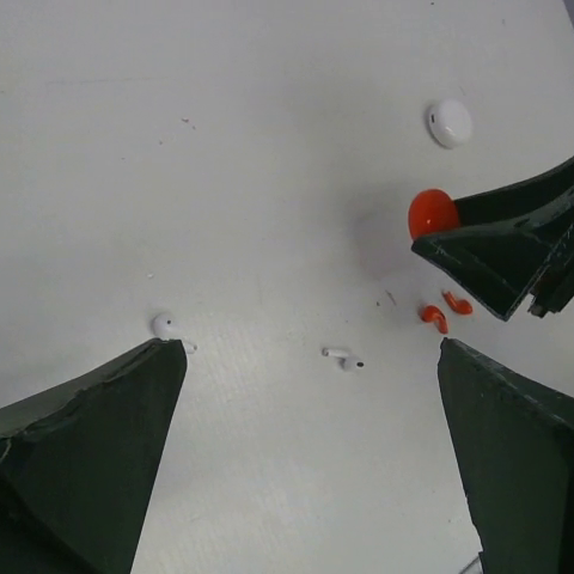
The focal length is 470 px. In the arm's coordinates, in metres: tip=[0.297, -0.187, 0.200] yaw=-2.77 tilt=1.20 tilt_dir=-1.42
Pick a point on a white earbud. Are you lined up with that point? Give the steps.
White earbud: pixel (163, 325)
Going straight down, the gripper lands at: (175, 383)
Offset right in the picture: about -0.012 m
Offset up in the picture: about 0.036 m
Picture right, in the arm's axes = (cos(yaw), sin(yaw)) = (cos(-2.77), sin(-2.77)) = (-0.932, -0.363)
Picture up, in the arm's axes = (-sin(yaw), cos(yaw)) = (0.363, -0.932)
Move = offset right * picture right + offset up * picture up = -0.012 * (-0.932, -0.363) + 0.036 * (0.363, -0.932) = (0.024, -0.029) m
Goal = tip + move = (0.297, -0.187) + (0.024, -0.029) = (0.321, -0.216) m
Distance to move = sqrt(0.024^2 + (-0.029)^2) = 0.038 m
Lined up (within 0.02 m)? 0.038 >= 0.02, so no
